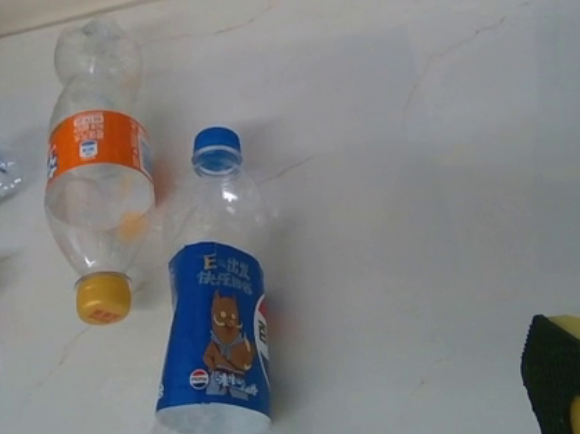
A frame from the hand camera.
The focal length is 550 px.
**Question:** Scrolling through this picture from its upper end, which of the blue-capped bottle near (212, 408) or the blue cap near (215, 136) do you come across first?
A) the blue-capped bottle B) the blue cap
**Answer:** B) the blue cap

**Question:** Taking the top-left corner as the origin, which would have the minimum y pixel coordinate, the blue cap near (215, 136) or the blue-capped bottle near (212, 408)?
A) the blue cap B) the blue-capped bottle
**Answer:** A) the blue cap

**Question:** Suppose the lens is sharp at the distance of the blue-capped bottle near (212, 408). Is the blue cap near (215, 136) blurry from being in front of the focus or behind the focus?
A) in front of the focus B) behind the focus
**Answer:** B) behind the focus

